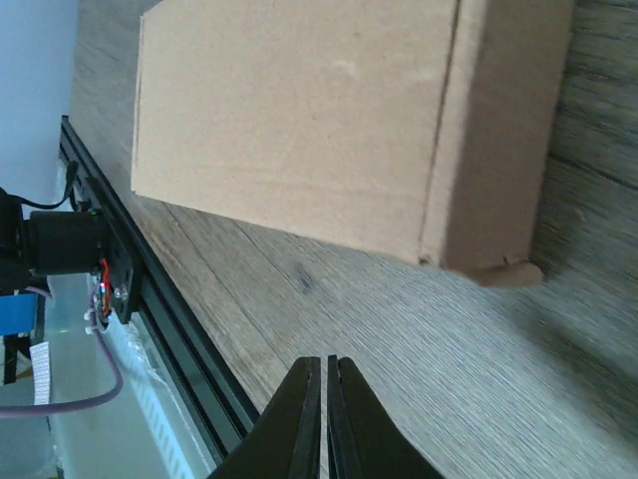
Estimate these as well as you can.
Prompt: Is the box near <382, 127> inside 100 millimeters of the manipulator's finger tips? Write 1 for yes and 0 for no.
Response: 1

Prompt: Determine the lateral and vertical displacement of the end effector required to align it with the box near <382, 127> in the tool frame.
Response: 13 millimeters right, then 58 millimeters up

